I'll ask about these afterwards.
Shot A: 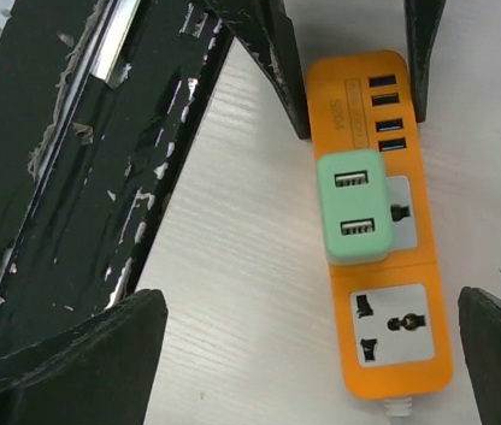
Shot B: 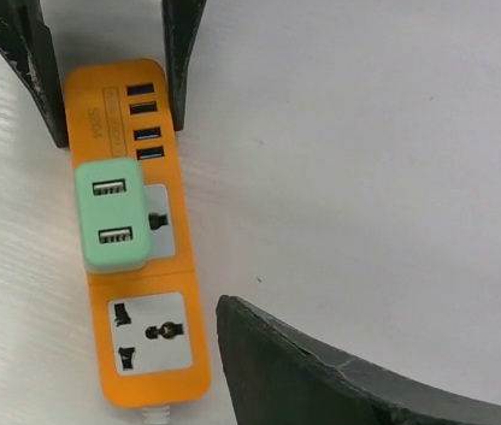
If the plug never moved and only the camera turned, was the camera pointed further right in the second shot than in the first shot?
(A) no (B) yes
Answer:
B
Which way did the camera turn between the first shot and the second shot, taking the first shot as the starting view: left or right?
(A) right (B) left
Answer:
A
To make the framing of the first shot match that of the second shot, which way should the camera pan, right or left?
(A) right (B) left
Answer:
A
